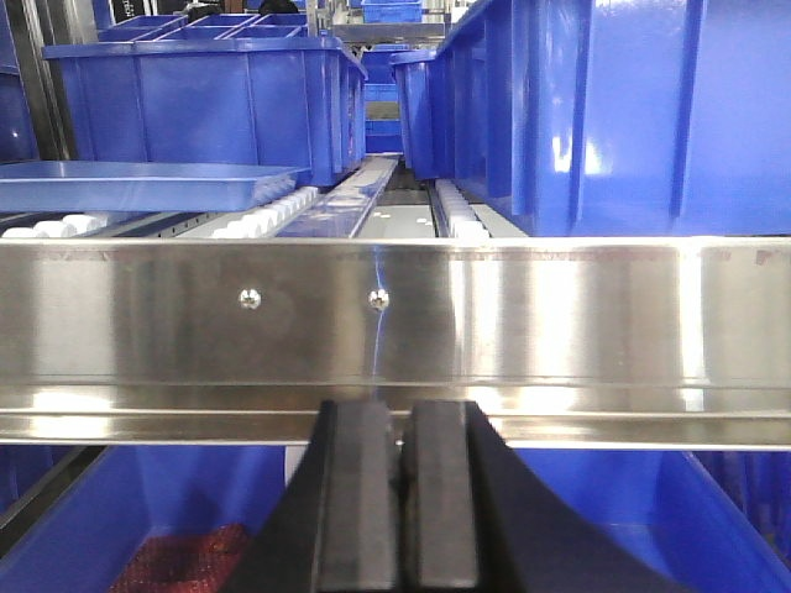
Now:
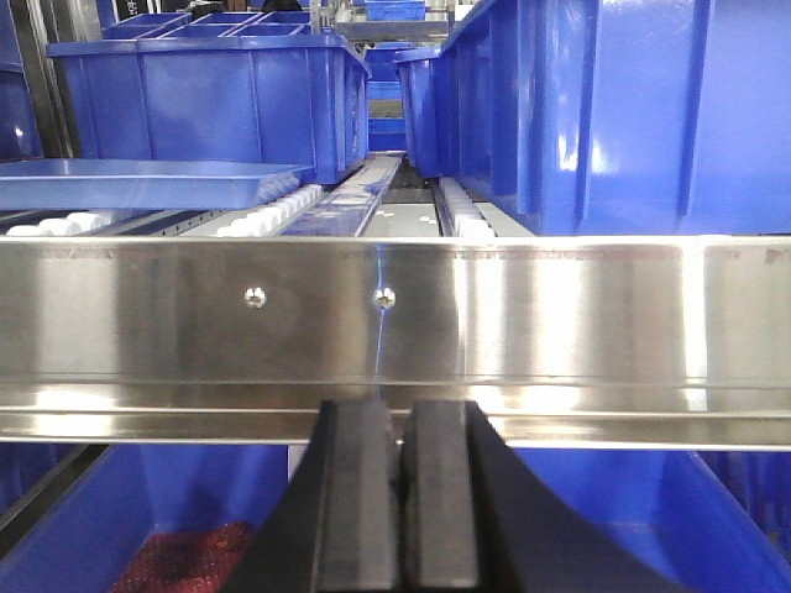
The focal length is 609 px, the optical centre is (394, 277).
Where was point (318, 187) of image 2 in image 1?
[314, 189]
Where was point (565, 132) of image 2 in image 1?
[559, 135]
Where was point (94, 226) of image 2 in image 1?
[90, 228]
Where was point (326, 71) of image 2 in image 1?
[322, 73]
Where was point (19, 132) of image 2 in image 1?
[15, 134]
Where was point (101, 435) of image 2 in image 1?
[98, 437]
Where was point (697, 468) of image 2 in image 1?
[693, 469]
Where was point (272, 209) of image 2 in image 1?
[268, 211]
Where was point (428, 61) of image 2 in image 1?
[424, 63]
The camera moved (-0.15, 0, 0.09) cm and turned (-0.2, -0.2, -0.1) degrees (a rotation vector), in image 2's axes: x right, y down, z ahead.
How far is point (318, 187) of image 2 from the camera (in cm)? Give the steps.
Match in image 1: (314, 189)
Lens distortion: small
Without the rotation = (314, 189) rotated by (0.2, 0.2, 0.1) degrees = (316, 187)
Shift in x = 316 - 318 = -2 px, too small to triangulate
Depth by eye ≈ 68.9 cm
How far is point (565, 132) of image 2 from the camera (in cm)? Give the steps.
Match in image 1: (559, 135)
Lens distortion: small
Without the rotation = (559, 135) rotated by (0.2, 0.2, 0.1) degrees = (562, 133)
Shift in x = 562 - 565 = -3 px, too small to triangulate
Depth by eye ≈ 34.5 cm
